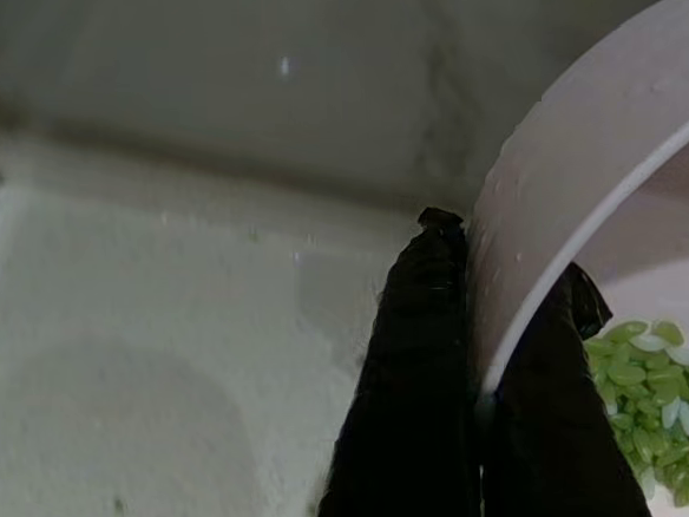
farther from camera: point (212, 508) or point (638, 155)?

point (212, 508)

Depth-wise, how much farther is point (106, 270) than point (477, 244)?

roughly 40.1 cm

What is the depth value of point (414, 340)?

roughly 10.7 cm

Please estimate how far point (414, 340) lies from point (212, 508).

roughly 35.9 cm

what's the real distance point (638, 155) to point (106, 270)

roughly 48.1 cm

How far is point (359, 102) from me, looking through this camera?

roughly 47.4 cm

Point (7, 207) is less than 80 cm from camera, true?

yes

Distance of point (477, 244) relative to point (7, 207)?

roughly 46.6 cm

